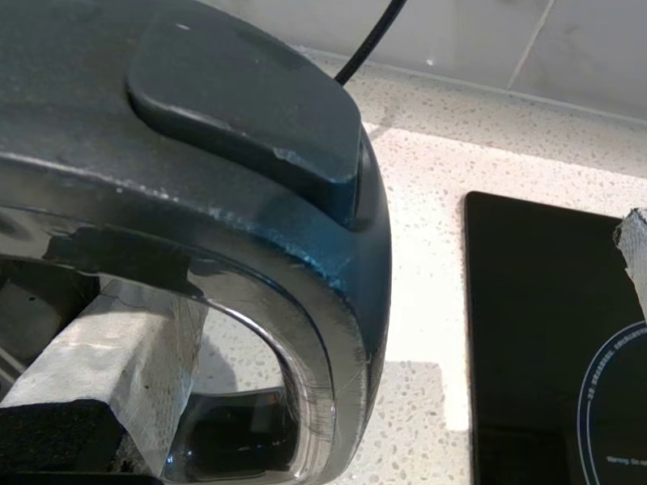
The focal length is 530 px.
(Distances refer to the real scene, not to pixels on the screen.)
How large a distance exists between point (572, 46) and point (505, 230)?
135 millimetres

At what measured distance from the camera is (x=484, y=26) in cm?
34.6

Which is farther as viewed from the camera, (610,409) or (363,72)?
(363,72)

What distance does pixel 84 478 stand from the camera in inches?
2.75

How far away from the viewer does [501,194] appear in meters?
0.38

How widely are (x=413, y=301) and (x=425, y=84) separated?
16.6 centimetres

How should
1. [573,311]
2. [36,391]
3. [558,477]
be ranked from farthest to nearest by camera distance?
[573,311], [558,477], [36,391]

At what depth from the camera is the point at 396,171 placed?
381 mm

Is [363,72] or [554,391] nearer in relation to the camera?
[554,391]

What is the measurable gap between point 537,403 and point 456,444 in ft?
0.19

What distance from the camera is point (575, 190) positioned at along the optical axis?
393 mm

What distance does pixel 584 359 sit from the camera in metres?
0.31

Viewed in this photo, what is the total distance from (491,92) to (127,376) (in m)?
0.36

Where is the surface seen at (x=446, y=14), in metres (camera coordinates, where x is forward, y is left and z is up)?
(0.343, -0.082, 0.152)

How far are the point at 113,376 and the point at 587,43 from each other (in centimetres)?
37.3

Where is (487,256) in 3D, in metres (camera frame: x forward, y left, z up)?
(0.345, -0.110, -0.009)

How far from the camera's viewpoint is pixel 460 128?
15.67 inches

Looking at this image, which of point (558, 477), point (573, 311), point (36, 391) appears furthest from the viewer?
point (573, 311)

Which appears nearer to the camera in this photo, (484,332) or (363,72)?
(484,332)

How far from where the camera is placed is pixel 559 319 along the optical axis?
1.065 feet

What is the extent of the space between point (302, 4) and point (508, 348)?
0.26m

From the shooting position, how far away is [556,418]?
0.941ft

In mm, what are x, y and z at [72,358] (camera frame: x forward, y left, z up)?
(86, 40, -18)
